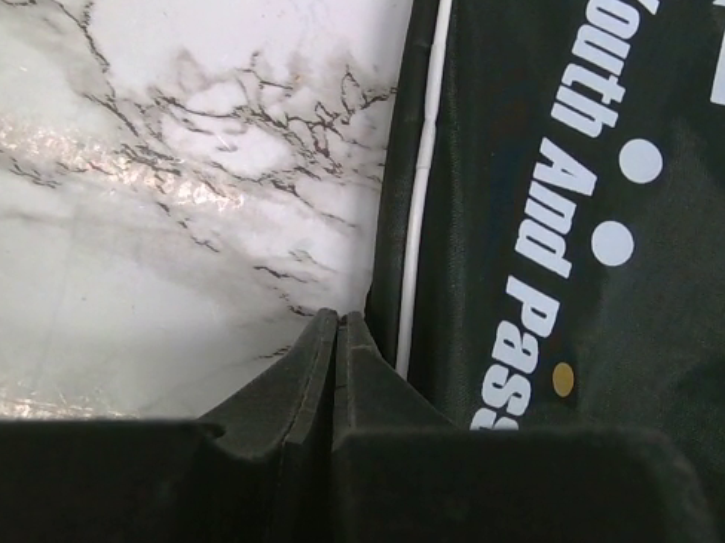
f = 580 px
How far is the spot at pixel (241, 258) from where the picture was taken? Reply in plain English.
Roughly 5.8 in.

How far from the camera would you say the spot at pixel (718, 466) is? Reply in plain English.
It's roughly 5.8 in from the lens.

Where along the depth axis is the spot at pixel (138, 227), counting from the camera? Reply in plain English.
5.6 in, roughly.

